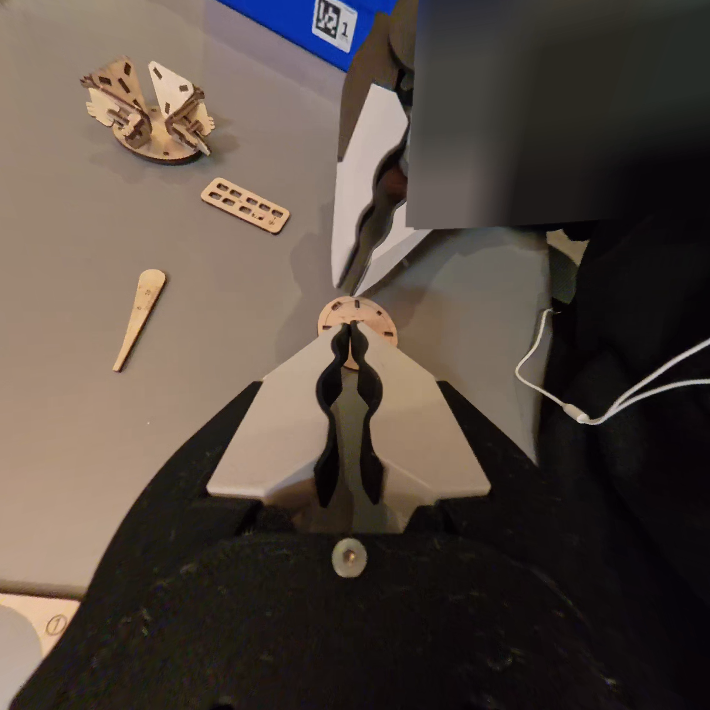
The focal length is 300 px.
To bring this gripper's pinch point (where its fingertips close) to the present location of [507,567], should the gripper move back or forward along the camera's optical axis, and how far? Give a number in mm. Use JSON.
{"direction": "back", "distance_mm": 103}

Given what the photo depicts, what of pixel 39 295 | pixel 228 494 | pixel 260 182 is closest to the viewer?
pixel 228 494

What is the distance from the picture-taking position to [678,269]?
0.17 m

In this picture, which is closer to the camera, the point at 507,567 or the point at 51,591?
the point at 507,567

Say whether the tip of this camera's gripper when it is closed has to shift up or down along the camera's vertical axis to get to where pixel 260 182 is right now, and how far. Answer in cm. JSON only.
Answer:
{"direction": "up", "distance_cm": 11.2}

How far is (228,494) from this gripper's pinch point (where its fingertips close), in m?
0.10

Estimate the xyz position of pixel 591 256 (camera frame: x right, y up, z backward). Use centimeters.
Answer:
(17.9, 7.5, -22.5)

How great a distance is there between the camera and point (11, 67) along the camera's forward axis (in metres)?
0.19

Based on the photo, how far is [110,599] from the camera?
48mm

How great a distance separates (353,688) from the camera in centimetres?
3.8

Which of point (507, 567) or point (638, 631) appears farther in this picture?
point (638, 631)

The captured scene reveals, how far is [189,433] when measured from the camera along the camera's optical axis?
140 mm

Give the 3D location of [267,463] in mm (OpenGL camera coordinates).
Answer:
(-21, -25, -70)

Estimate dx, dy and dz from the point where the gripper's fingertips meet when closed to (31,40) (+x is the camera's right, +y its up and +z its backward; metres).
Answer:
(-0.224, 0.204, -0.054)

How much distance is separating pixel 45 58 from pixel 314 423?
32.3 centimetres

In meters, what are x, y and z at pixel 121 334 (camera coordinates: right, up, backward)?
(-0.117, 0.010, -0.149)

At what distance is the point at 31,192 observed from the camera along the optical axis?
6.44 inches

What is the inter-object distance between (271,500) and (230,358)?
0.370ft

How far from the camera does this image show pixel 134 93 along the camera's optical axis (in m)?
0.19

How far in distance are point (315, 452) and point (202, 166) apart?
227 millimetres

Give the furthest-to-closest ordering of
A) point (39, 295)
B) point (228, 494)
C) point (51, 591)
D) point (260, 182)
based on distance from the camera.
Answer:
point (260, 182) > point (39, 295) > point (51, 591) > point (228, 494)

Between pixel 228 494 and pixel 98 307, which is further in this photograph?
pixel 98 307

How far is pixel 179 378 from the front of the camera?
0.15 meters

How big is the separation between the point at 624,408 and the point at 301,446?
185 millimetres

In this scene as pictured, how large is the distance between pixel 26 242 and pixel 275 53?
29.2 cm

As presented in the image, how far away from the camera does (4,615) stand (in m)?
0.10

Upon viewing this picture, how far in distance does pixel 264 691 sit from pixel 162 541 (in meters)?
0.03
